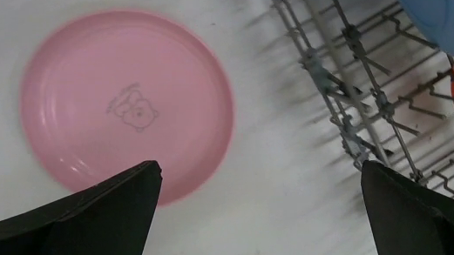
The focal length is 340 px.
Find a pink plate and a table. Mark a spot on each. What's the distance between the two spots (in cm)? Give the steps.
Pink plate: at (125, 104), depth ≈ 34.8 cm
Table: at (260, 170), depth ≈ 39.4 cm
Gap across the image ≈ 15.5 cm
Depth gap = 39.4 - 34.8 = 4.6 cm
Distance = √(gap across the image² + depth gap²) = √(15.5² + 4.6²) = 16.2 cm
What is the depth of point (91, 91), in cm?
33.9
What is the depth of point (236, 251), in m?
0.41
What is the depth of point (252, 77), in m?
0.37
